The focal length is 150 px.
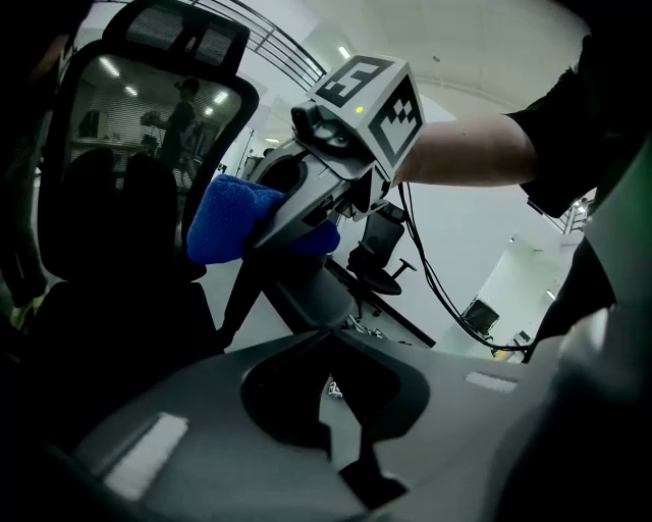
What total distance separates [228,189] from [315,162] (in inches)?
2.78

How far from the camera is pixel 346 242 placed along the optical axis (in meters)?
2.006

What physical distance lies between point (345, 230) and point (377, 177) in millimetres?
1920

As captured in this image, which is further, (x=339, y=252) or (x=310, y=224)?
(x=339, y=252)

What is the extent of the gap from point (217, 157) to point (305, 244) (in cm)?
34.2

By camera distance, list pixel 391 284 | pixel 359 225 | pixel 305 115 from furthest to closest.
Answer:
pixel 359 225, pixel 391 284, pixel 305 115

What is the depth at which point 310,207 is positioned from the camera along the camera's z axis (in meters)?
0.113

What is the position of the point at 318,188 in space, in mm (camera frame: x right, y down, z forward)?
(-8, -52, 111)

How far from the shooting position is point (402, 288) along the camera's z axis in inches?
67.97

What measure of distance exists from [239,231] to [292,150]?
0.093 meters

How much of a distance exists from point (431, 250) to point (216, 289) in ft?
6.930

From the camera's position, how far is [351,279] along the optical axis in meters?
2.010

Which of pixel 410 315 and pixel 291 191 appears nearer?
pixel 291 191

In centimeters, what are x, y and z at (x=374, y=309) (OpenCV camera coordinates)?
(54.3, 63.1, 174.8)

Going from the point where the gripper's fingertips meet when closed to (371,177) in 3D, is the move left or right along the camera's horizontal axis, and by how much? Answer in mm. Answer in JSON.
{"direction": "right", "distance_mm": 24}

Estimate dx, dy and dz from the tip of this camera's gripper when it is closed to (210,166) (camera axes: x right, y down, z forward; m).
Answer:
(-0.287, -0.266, 0.167)

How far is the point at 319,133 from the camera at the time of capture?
10.3cm

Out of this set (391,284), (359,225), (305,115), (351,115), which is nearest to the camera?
(351,115)

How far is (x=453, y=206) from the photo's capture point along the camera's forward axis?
134.6 cm

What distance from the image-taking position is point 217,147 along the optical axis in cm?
26.4

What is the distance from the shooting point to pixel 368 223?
5.078 feet

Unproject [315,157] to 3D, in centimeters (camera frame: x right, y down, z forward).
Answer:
(-1.2, -8.4, 11.6)

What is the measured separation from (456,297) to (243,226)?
206.6 centimetres

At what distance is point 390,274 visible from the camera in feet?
5.840

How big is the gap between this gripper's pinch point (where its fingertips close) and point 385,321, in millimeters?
1809

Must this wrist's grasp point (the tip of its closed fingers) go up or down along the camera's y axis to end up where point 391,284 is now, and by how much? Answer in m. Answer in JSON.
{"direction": "down", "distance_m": 0.221}
